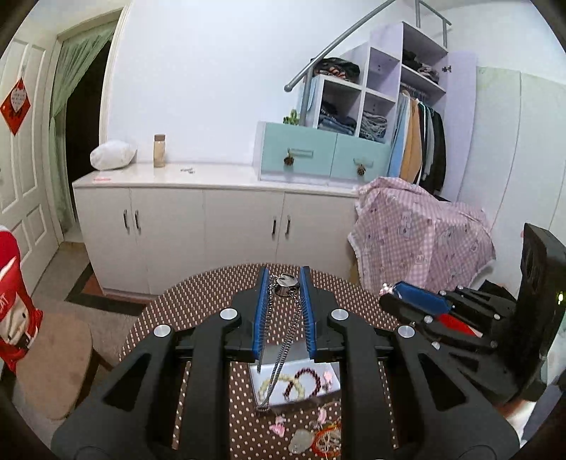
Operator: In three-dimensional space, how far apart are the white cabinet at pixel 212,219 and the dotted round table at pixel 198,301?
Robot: 0.63 m.
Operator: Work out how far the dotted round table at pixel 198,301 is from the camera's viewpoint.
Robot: 0.40 m.
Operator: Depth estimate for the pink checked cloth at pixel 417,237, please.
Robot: 0.78 m.
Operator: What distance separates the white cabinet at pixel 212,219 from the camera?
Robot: 0.98 m.
